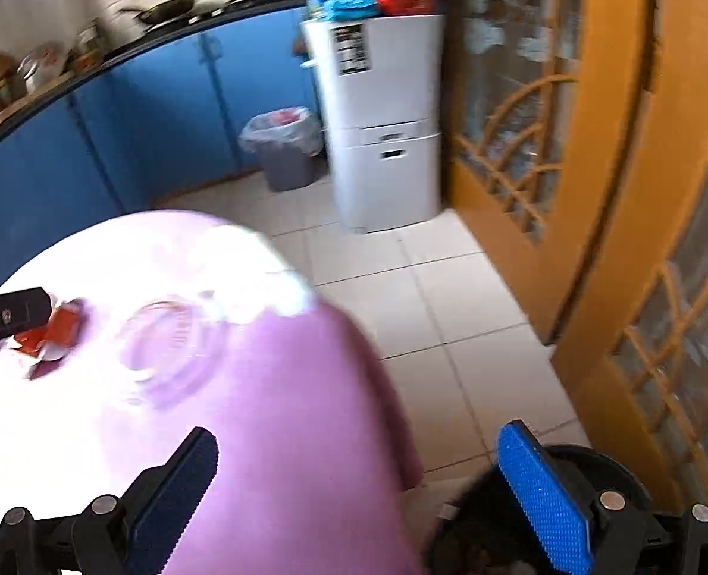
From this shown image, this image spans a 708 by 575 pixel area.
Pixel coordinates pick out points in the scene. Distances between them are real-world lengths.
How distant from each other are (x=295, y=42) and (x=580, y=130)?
1.154 metres

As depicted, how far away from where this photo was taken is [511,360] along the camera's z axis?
818mm

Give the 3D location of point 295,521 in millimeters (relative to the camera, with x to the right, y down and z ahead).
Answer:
(-24, 93, 123)

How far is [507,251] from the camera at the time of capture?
0.918 meters

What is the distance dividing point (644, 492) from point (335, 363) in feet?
0.956

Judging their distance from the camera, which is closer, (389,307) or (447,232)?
(389,307)

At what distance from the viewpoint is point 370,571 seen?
106 mm

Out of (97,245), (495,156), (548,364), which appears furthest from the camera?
(495,156)

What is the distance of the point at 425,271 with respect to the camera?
1.056 m

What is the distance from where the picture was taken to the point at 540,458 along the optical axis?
80 millimetres

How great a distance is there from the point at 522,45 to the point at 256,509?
88.1 cm

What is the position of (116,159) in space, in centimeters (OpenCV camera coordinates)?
(-95.1, -54.1, 118.4)

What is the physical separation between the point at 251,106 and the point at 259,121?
0.097 meters

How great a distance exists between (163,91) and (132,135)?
24.8cm

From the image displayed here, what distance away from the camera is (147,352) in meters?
0.193

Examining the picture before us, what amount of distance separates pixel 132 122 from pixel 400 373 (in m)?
1.486

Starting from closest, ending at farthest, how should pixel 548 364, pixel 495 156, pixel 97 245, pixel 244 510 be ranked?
1. pixel 244 510
2. pixel 97 245
3. pixel 548 364
4. pixel 495 156

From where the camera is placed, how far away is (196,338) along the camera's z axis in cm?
19.5

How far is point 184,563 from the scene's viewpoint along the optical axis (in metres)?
0.110

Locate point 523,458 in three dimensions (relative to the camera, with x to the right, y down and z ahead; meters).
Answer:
(0.048, 0.047, 0.087)

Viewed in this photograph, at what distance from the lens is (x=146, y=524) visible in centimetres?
5.8

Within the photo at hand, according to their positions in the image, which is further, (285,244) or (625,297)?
(285,244)
